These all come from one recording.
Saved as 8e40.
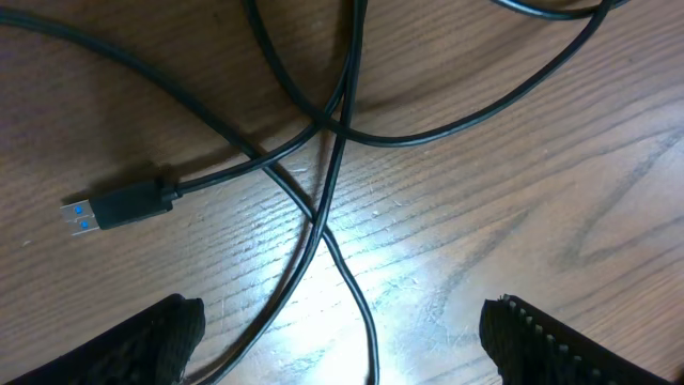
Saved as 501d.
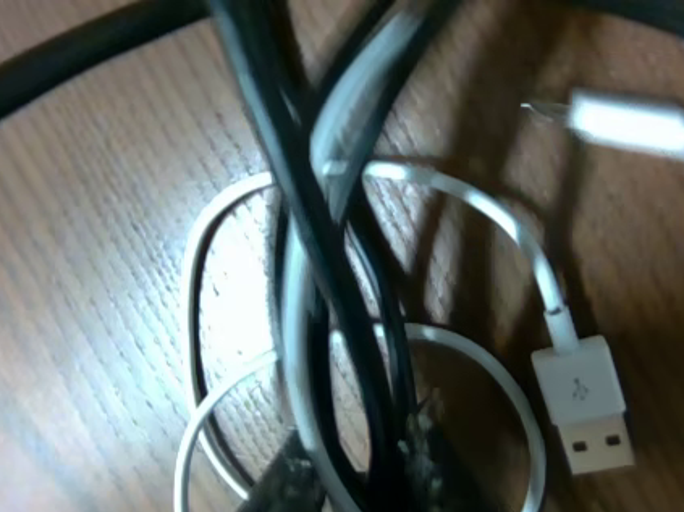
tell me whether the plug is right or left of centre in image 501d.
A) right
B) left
A)

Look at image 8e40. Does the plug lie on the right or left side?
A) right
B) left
B)

